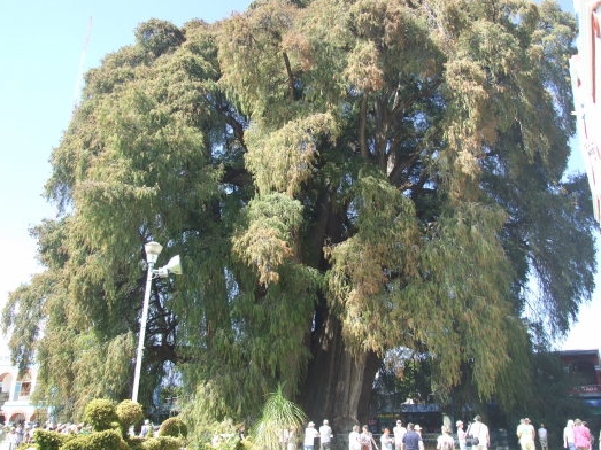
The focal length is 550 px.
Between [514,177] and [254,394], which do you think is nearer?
[254,394]

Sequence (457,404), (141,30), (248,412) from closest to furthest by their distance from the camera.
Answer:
1. (248,412)
2. (457,404)
3. (141,30)

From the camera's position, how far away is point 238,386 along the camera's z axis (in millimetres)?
16077

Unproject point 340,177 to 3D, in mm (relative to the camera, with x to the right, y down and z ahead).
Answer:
(1382, -1637, 18735)

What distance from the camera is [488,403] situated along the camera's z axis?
72.5 feet

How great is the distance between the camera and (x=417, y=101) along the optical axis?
21.6 metres

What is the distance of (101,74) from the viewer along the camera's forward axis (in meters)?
23.6

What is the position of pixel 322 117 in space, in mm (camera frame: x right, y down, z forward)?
(693, -3403, 17308)

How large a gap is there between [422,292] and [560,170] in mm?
10377

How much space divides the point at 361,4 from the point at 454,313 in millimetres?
10391

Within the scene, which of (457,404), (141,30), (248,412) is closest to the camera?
(248,412)

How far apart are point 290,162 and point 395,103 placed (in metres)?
6.01

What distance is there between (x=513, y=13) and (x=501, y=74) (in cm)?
302

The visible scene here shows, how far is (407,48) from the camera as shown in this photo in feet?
60.6

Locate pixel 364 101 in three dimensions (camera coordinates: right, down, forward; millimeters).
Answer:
(2220, -4259, 18811)

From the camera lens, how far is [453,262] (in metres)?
16.2

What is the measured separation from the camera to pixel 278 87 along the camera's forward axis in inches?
771

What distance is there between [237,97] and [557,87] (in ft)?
42.9

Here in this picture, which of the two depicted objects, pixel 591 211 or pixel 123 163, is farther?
pixel 591 211

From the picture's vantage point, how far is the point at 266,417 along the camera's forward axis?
1251cm

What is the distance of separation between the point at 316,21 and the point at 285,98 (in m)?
2.81

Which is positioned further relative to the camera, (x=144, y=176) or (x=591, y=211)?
(x=591, y=211)

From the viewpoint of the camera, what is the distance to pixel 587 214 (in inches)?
855
